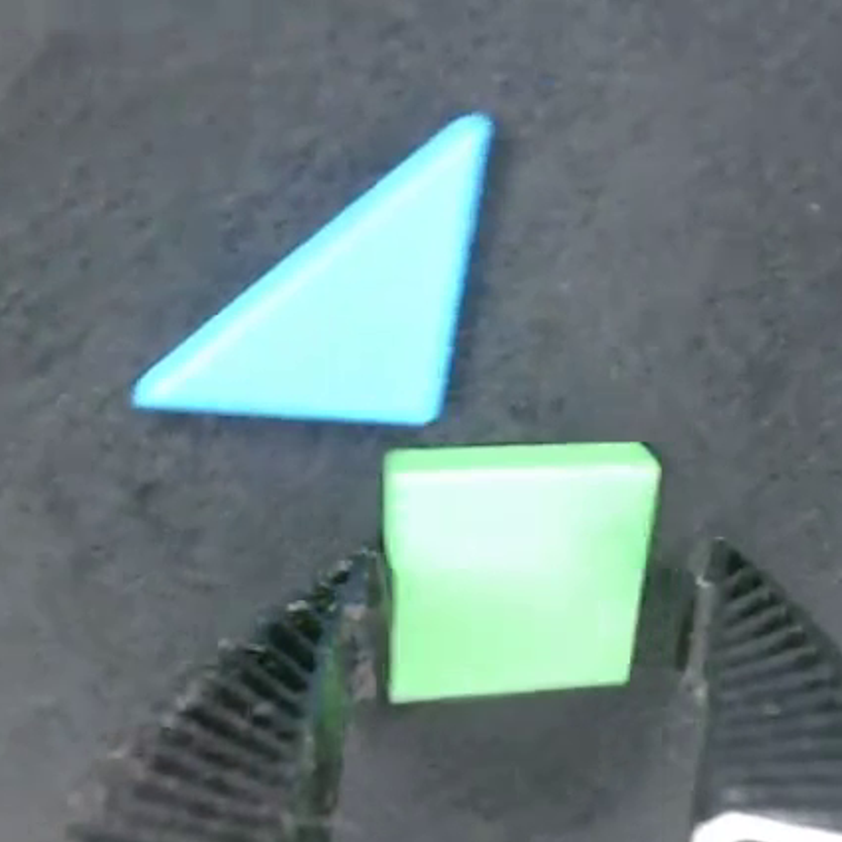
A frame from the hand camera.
### What's the distance to the light blue triangle from the camera position? A rough figure will do.
~103 mm

### width of the green square? A rough figure will do.
~35 mm

### Depth estimate for the green square, please. A rough figure will do.
~120 mm

